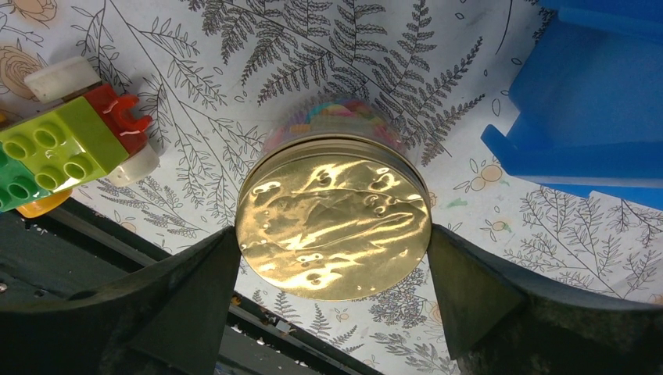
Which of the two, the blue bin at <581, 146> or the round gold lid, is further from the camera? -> the round gold lid
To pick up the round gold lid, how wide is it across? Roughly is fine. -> approximately 8 centimetres
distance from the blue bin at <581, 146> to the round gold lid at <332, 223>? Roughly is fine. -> approximately 9 centimetres
